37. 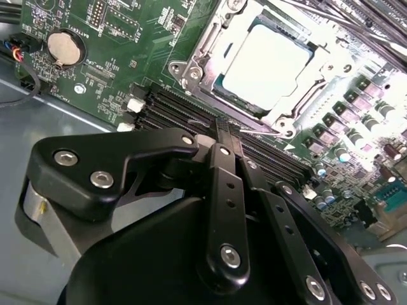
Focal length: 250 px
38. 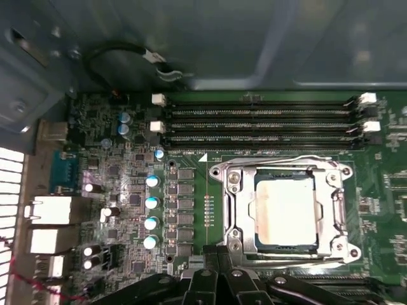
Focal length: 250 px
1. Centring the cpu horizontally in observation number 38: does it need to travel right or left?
left
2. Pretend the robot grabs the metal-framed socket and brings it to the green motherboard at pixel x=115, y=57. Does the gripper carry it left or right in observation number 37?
left
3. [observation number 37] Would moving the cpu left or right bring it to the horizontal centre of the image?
left
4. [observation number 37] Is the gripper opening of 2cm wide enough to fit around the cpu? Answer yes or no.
no
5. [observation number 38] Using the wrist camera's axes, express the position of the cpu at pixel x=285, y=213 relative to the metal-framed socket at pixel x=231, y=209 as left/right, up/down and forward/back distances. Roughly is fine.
right by 4cm, down by 0cm and back by 0cm
